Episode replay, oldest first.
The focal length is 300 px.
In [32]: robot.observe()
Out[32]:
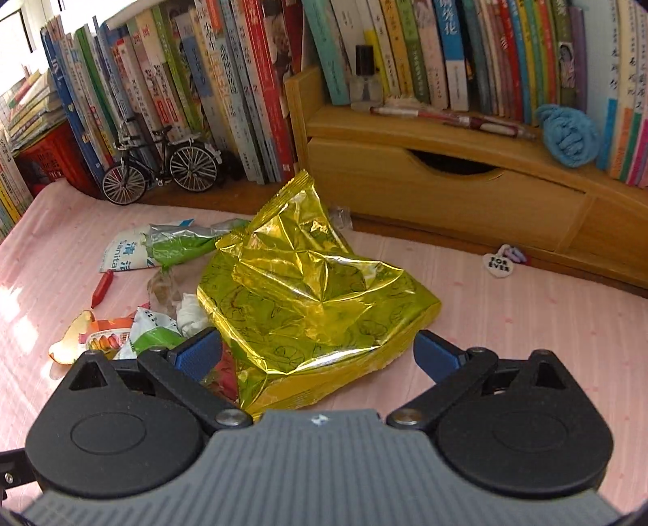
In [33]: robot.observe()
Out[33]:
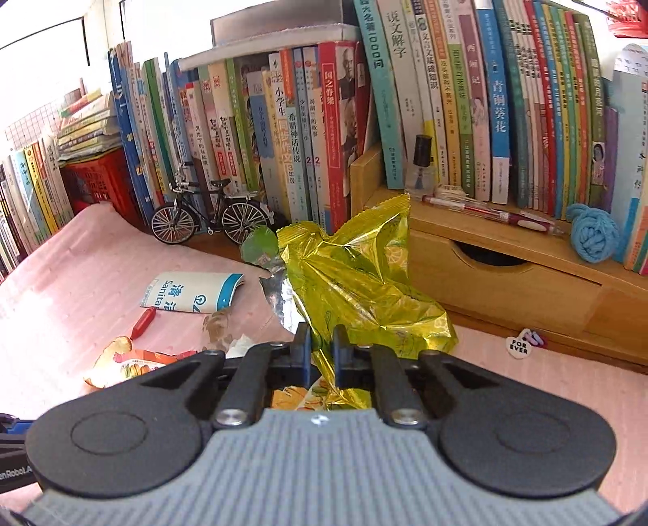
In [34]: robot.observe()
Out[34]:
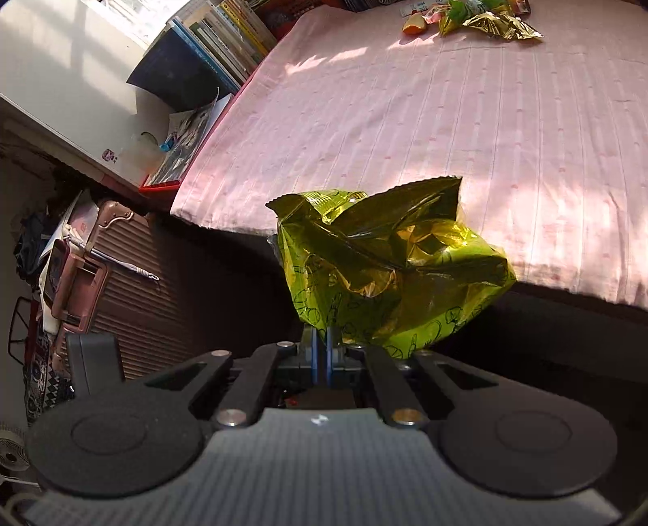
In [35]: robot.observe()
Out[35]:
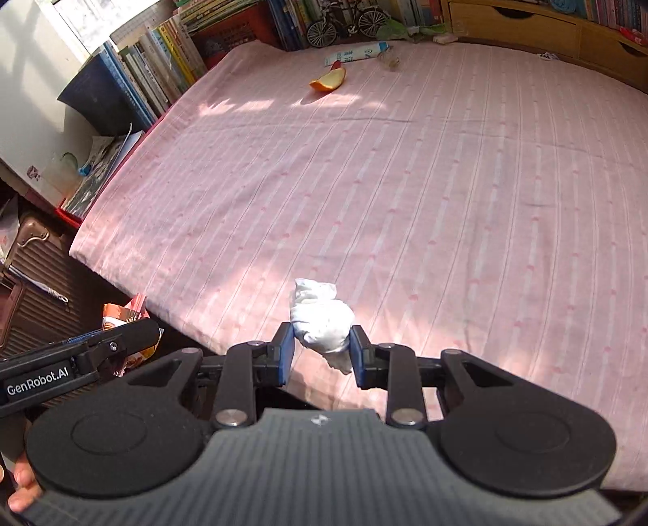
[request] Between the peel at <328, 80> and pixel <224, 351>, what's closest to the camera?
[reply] Pixel <224, 351>
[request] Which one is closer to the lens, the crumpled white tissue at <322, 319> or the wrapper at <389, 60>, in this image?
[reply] The crumpled white tissue
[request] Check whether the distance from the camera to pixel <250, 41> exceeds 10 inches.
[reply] Yes
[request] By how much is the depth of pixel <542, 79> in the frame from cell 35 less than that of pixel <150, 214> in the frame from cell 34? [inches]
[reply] 14.6 inches
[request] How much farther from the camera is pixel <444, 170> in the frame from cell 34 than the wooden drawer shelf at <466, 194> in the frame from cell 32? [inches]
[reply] 1.6 inches
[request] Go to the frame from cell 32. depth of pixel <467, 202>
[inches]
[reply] 8.7 inches
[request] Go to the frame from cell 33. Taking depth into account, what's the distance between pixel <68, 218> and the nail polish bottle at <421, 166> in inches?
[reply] 25.5 inches
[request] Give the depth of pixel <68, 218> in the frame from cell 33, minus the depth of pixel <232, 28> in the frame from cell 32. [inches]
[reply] 10.2 inches
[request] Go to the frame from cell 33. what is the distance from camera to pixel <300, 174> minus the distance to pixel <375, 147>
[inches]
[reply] 1.7 inches
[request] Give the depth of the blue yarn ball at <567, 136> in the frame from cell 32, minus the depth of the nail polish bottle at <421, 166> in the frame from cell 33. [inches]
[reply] -4.5 inches
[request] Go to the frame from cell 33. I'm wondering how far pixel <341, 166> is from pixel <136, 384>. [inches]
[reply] 9.0 inches
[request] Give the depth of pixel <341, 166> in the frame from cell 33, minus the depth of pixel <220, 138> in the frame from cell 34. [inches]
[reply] -8.9 inches
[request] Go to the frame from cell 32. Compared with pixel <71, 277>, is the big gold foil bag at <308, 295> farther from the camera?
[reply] No
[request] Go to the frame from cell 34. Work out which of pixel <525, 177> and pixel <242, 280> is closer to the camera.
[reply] Pixel <525, 177>
